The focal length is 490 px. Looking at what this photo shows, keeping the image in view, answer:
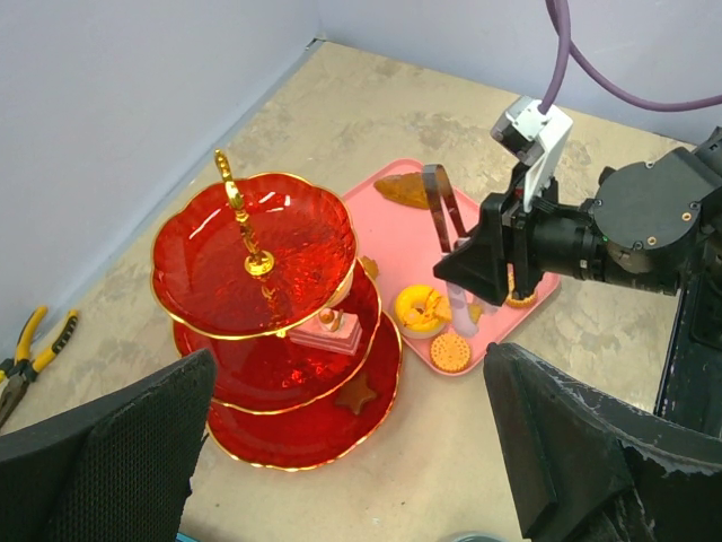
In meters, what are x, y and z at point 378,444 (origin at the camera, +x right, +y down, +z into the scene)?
(0.020, 0.188, 0.525)

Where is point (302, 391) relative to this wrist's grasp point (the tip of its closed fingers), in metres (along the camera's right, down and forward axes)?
(-0.049, 0.078, 0.275)

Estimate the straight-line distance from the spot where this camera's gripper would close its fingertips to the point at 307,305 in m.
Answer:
0.206

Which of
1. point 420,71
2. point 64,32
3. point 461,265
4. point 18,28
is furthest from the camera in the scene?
point 420,71

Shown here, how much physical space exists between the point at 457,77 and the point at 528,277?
586mm

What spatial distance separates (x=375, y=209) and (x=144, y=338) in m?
0.349

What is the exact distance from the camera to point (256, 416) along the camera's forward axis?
0.525 metres

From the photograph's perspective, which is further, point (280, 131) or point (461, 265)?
point (280, 131)

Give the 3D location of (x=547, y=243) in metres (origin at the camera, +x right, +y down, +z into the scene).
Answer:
(0.143, -0.021, 0.365)

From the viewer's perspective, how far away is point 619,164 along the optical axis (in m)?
0.716

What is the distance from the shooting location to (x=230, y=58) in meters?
0.787

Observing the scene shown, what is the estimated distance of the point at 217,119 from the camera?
0.804 meters

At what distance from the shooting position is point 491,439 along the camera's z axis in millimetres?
518

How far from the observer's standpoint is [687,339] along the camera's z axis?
55.7 cm

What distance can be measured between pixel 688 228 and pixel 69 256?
27.50 inches

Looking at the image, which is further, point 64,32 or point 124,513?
point 64,32

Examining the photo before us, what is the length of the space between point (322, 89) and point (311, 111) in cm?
5.7

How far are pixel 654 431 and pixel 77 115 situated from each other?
696 millimetres

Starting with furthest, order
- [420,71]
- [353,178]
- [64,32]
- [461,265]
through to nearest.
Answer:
1. [420,71]
2. [353,178]
3. [64,32]
4. [461,265]

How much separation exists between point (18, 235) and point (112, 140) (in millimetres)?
166

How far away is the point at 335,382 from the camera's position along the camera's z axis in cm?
42.4

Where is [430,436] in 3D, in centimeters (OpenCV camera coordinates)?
(7.6, 18.1, 52.5)

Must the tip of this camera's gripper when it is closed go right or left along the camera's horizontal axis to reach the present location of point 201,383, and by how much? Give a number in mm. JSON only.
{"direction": "left", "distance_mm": 43}

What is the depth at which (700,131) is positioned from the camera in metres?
0.744

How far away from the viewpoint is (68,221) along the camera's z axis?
643 millimetres

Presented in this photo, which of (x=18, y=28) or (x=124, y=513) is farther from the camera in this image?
(x=18, y=28)

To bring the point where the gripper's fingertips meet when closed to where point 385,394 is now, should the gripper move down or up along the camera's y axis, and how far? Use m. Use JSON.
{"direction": "down", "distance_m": 0.108}
